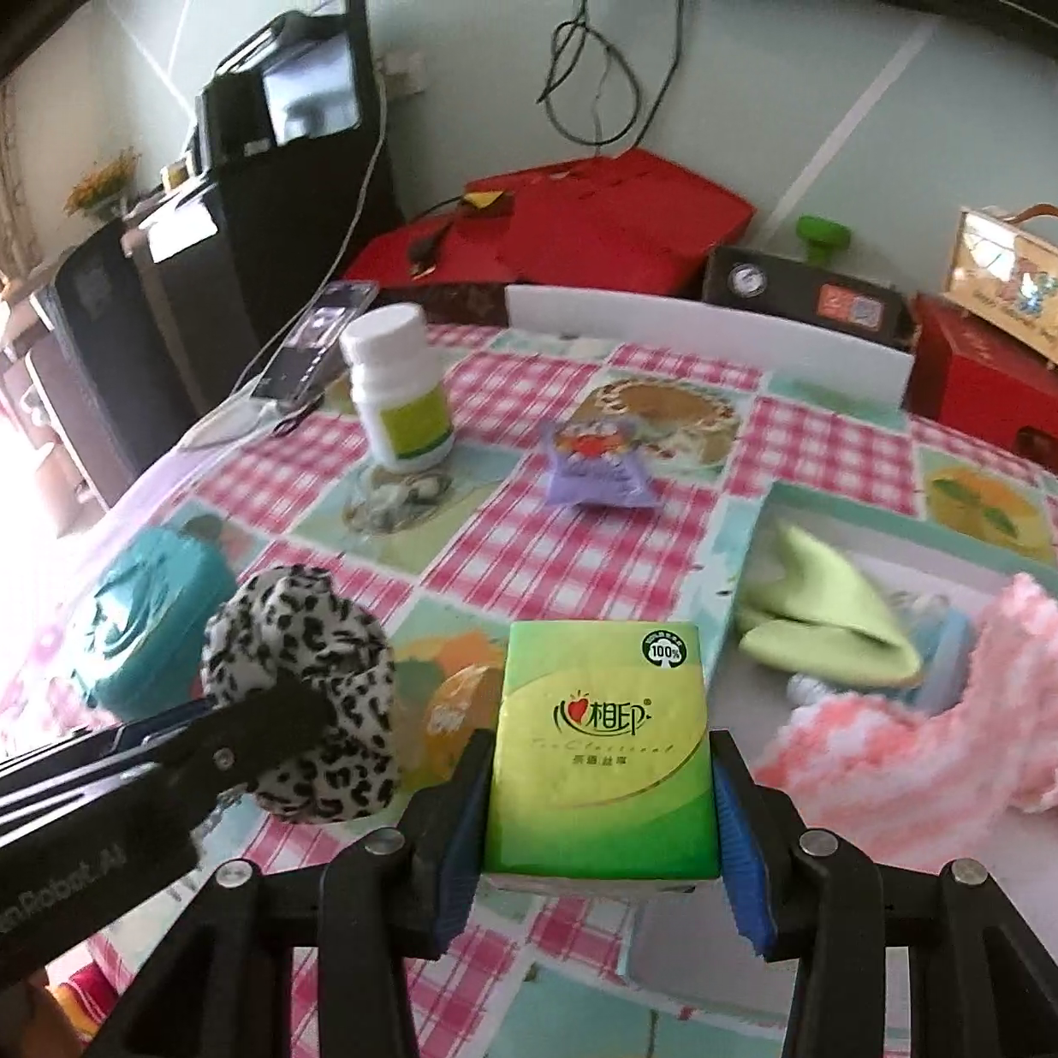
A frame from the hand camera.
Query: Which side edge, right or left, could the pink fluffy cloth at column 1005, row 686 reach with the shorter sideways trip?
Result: right
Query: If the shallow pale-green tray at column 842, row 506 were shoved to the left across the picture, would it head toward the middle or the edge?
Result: the middle
